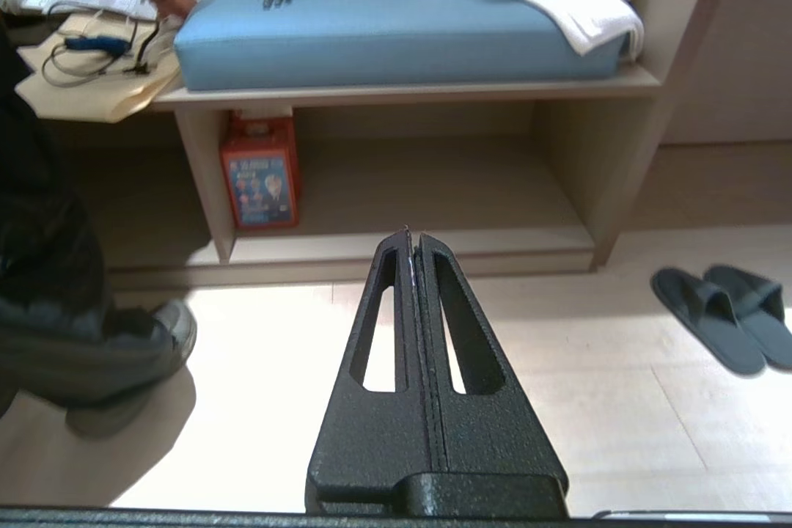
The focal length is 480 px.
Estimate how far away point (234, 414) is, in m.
0.840
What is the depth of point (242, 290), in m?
1.053
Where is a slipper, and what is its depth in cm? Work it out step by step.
Location: (697, 301)
Opposite edges: (694, 335), (730, 300)
Size in pixels = sqrt((730 - 694)^2 + (335 - 300)^2) = 50 px
Physical size ≈ 10.0 cm
Depth = focal length * physical size / size in pixels = 480 * 10.0 / 50 = 96.0 cm
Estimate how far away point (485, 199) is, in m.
1.155
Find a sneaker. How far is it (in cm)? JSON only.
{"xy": [94, 422], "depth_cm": 78.6}
